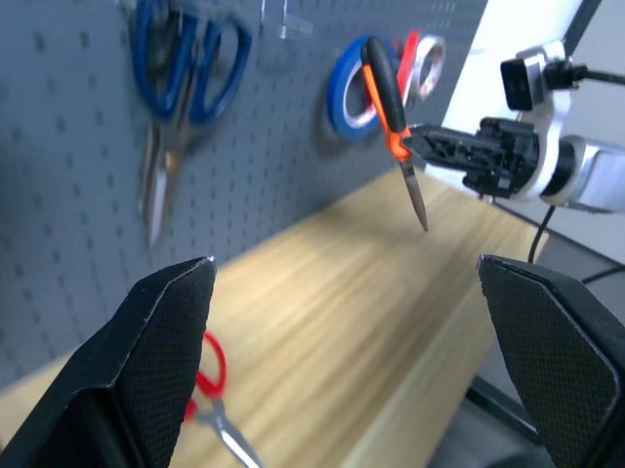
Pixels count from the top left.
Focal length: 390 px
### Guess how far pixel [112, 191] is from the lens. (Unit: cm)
28.5 centimetres.

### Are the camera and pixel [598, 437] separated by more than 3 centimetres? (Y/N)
Y.

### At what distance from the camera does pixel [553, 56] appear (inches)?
11.4 inches.

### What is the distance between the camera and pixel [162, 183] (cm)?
28.1 centimetres.

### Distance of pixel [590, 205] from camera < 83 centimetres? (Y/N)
Y.

